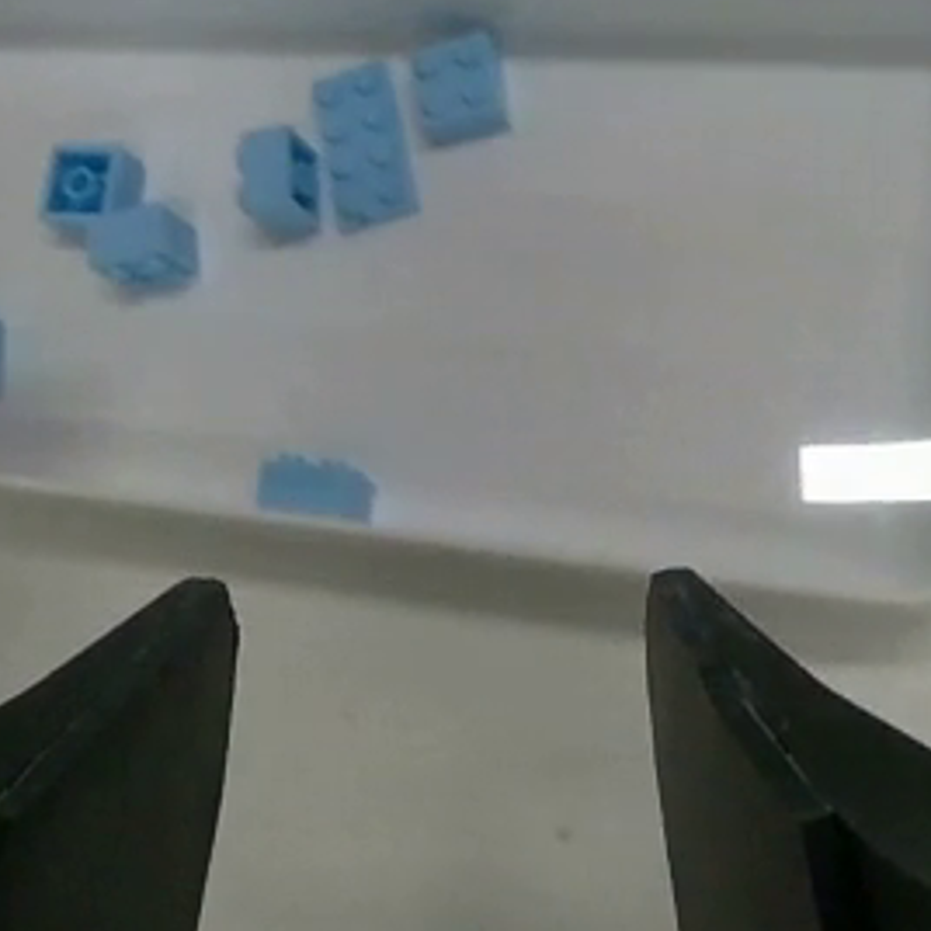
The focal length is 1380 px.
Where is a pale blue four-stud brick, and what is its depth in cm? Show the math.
Location: (460, 71)
Opposite edges: (450, 40), (470, 139)
Apparent span = sqrt((470 - 450)^2 + (139 - 40)^2) = 101 px
True span ≈ 1.9 cm
Distance from the camera = focal length * true span / apparent span = 1380 * 1.9 / 101 = 26.0 cm
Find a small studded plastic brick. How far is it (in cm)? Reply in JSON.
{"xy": [99, 182], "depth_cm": 27.1}
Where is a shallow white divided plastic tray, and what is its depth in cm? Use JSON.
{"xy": [693, 321], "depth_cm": 24.3}
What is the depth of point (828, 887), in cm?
7.3
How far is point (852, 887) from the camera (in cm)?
6.9
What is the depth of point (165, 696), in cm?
12.0
